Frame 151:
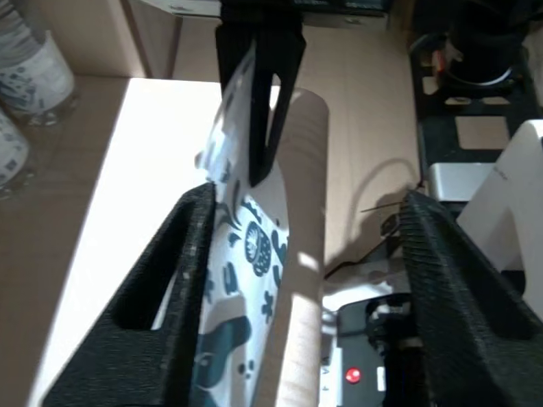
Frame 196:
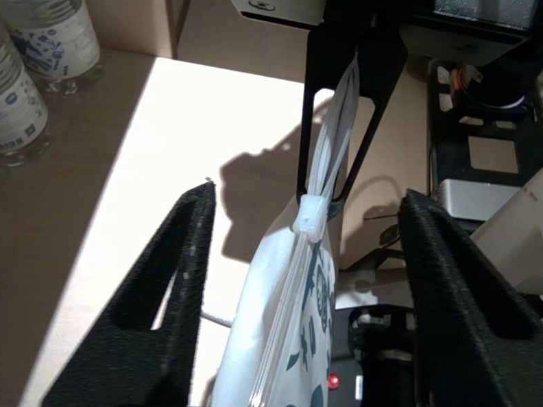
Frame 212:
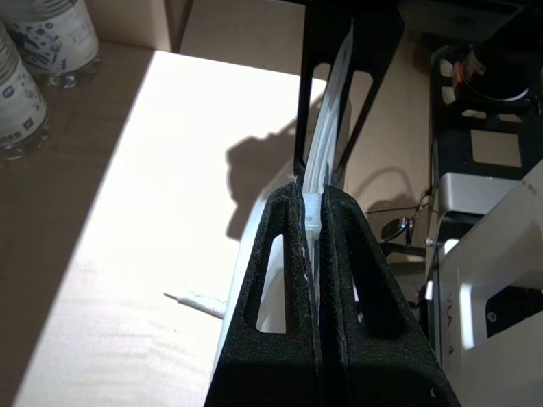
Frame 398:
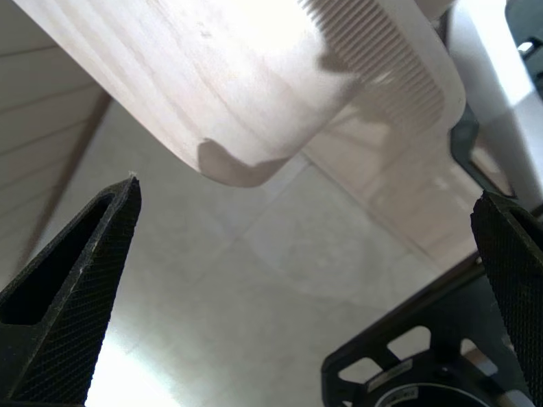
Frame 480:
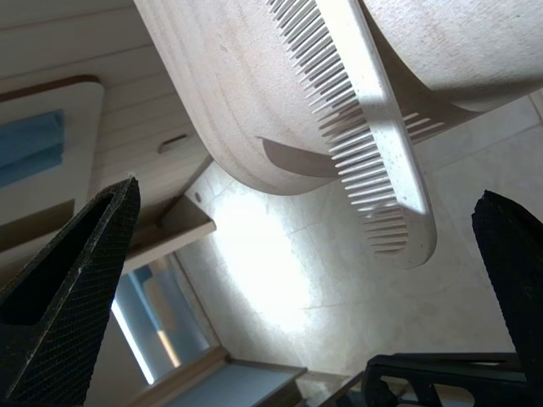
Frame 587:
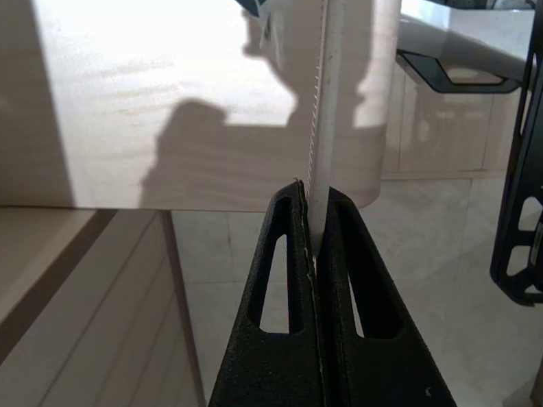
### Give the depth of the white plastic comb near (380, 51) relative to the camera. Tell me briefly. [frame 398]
Estimated at 14.3 centimeters.

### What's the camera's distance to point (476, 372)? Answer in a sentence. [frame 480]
That's 27.0 centimeters.

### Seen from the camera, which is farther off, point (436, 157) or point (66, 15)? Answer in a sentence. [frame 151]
My answer is point (436, 157).

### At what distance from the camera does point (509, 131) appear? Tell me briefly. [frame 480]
Looks like 89.1 centimeters.

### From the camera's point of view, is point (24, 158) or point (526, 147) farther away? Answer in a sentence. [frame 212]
Point (526, 147) is more distant.

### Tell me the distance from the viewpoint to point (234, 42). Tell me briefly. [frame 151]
Around 22.0 centimeters.

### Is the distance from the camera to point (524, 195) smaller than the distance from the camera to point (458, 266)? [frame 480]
yes

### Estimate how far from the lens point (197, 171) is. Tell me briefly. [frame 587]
29.4 centimeters.

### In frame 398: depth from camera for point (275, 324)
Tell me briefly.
Roughly 130.2 centimeters.

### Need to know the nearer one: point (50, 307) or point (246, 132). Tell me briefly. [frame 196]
Point (50, 307).

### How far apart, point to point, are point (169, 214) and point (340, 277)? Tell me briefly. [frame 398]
roughly 49.3 centimeters

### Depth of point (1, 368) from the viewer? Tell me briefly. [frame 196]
Roughly 30.3 centimeters from the viewpoint.

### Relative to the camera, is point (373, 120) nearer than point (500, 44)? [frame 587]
yes

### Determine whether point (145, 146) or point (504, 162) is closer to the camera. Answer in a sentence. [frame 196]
Pretty sure it's point (145, 146).

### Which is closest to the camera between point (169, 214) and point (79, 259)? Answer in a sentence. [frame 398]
Point (79, 259) is the nearer one.

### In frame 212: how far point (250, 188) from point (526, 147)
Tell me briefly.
Looks like 38.5 centimeters.

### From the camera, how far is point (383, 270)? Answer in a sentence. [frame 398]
The camera is 110.7 centimeters from point (383, 270).

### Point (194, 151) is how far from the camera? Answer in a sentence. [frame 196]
The depth is 40.9 centimeters.

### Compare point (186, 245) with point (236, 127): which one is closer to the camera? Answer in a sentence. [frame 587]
That would be point (236, 127).

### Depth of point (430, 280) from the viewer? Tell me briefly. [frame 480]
Estimated at 125.3 centimeters.

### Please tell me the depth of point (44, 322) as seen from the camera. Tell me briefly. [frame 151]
Maybe 34.6 centimeters.

